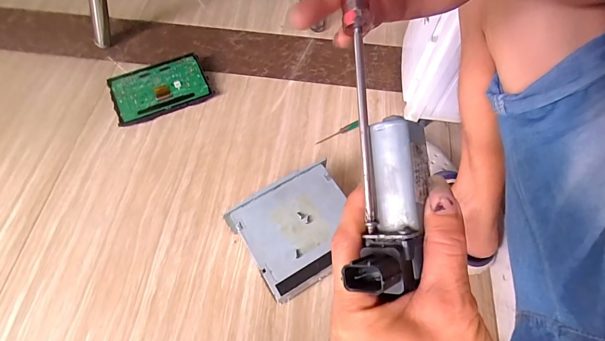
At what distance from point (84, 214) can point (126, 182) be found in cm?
9.4

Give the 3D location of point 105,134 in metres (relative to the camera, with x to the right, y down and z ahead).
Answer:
(-0.393, -0.072, 0.693)

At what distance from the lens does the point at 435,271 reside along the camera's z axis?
0.18 m

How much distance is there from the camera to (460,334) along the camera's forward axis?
0.530 ft

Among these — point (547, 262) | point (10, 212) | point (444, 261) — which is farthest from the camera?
point (10, 212)

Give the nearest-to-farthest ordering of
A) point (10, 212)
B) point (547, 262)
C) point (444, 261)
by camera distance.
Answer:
point (444, 261), point (547, 262), point (10, 212)

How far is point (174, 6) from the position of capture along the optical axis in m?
0.77

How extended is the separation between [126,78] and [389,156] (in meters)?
0.67

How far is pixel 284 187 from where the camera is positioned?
55.4 cm

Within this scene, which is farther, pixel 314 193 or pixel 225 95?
pixel 225 95

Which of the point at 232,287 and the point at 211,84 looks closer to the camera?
the point at 232,287

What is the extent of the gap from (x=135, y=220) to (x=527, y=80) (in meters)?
0.63

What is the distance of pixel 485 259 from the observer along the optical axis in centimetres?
57.1

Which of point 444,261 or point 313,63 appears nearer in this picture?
point 444,261

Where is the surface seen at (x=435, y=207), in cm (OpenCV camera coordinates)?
(7.3, 2.0, 19.2)

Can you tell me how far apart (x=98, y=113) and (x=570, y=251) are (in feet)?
2.63

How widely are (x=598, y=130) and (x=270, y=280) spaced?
427 millimetres

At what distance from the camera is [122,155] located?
0.67 m

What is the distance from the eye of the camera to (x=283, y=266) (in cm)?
50.7

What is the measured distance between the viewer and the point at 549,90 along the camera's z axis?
361 millimetres

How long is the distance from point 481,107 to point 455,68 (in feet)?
0.64

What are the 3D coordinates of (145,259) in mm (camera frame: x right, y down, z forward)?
(-271, 154, 598)

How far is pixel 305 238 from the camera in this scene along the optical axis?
52.5 cm
